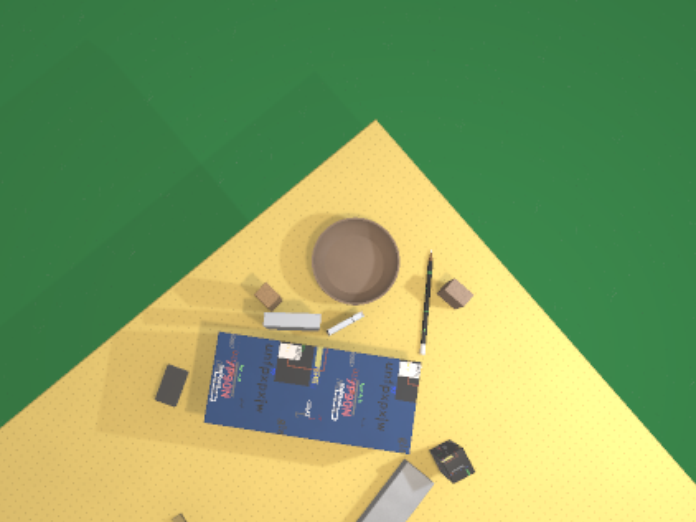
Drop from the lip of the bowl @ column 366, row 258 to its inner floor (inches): 1
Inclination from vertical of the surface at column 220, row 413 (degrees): 90
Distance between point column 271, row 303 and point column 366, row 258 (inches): 6
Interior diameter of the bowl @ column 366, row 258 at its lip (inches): 4
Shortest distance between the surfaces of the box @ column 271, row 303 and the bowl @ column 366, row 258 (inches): 2
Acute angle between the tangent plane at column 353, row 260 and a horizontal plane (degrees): 0
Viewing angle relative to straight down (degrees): 9
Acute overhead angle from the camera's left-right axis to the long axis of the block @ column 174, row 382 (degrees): 71
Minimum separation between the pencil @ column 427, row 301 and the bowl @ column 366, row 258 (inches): 2
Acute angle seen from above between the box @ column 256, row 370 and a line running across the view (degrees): 8
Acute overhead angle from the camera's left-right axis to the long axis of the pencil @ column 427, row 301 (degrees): 84
